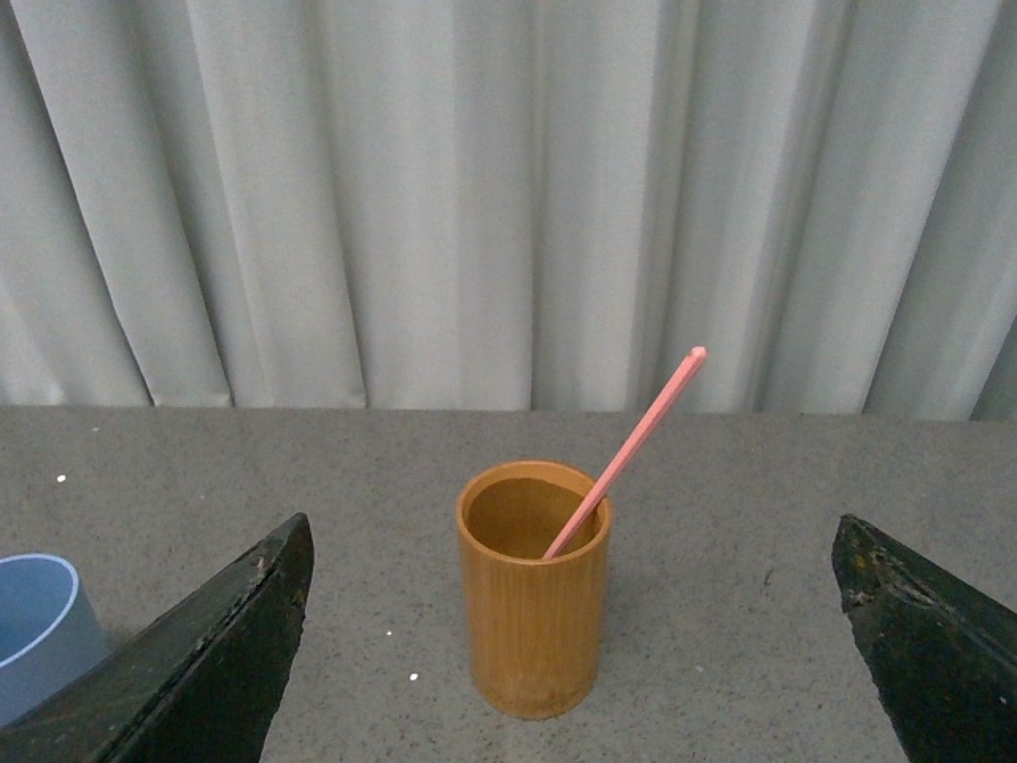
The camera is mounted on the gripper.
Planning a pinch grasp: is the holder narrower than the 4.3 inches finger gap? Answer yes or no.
Yes.
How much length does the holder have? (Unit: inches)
About 5.8 inches.
